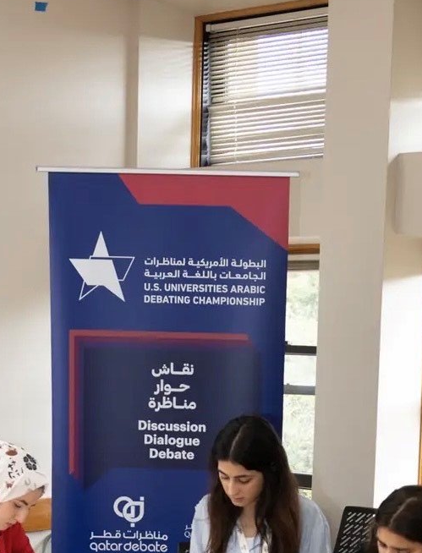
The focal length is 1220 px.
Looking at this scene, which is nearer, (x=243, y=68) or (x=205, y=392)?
(x=205, y=392)

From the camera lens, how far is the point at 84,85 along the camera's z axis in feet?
19.3

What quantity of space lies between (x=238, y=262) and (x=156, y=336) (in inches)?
16.2

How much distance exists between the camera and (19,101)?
5.56 m

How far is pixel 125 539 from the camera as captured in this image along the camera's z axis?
447 cm

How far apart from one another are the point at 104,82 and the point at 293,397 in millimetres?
1742

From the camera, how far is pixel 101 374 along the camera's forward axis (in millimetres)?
4561

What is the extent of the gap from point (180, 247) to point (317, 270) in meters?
1.39

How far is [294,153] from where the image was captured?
5902mm

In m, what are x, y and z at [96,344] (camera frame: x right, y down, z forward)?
(-0.42, 0.25, 4.57)

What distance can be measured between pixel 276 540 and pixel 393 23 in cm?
251

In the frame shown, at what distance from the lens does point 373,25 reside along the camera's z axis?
531 centimetres

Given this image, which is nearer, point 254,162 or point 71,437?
point 71,437

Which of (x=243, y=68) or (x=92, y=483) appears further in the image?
(x=243, y=68)

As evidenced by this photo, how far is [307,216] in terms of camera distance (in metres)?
5.52

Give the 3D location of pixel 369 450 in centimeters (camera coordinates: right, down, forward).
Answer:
(68, 74, 514)

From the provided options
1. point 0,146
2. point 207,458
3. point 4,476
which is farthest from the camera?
point 0,146

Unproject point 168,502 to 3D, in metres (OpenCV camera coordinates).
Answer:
(-0.16, 0.83, 4.48)

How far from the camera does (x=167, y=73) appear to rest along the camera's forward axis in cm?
624

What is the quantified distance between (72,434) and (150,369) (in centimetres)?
38

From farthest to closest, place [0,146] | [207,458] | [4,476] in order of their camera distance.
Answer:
1. [0,146]
2. [207,458]
3. [4,476]

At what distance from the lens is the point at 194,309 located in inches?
180

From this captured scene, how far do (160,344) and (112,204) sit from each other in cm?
55
